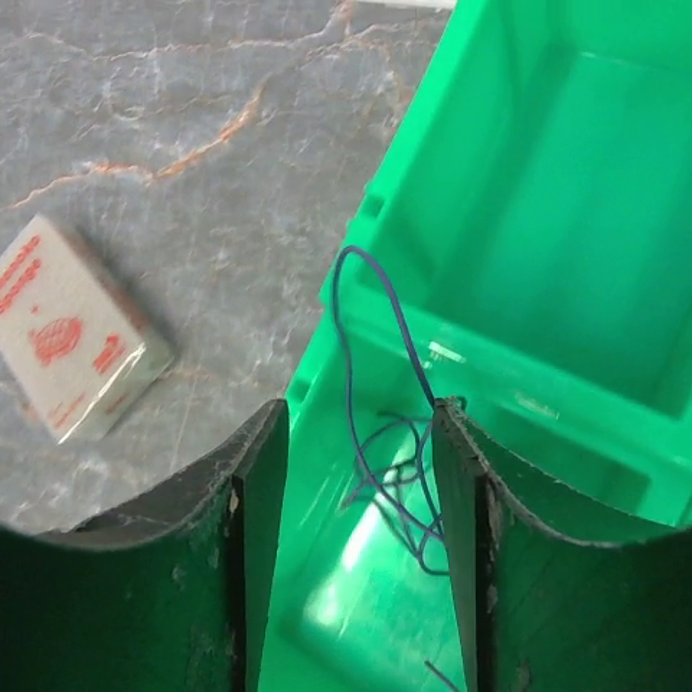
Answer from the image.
To center the gripper on the small white-and-red box located at 78,345, go left or right? Left
How far must the end effector move forward until its tips are level with the small white-and-red box located at 78,345? 10.4 centimeters
